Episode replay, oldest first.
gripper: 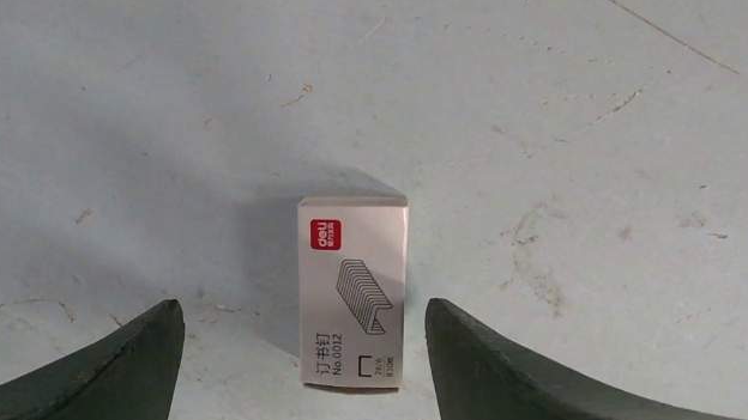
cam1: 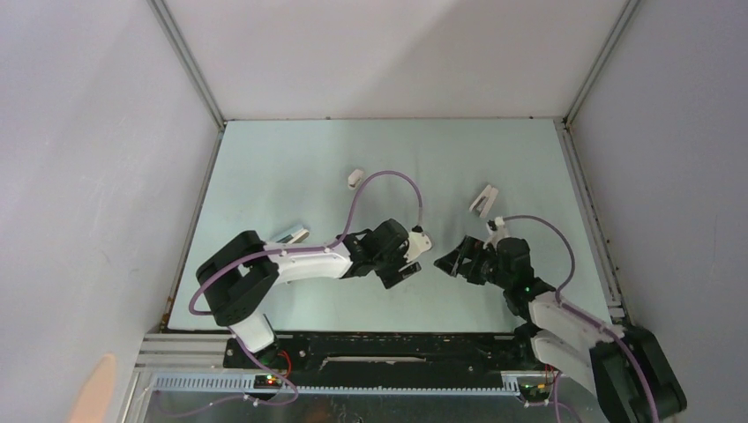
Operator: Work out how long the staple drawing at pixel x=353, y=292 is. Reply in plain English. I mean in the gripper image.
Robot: It's 1.9 cm long.
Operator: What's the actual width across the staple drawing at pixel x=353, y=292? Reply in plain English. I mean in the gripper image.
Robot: roughly 1.1 cm
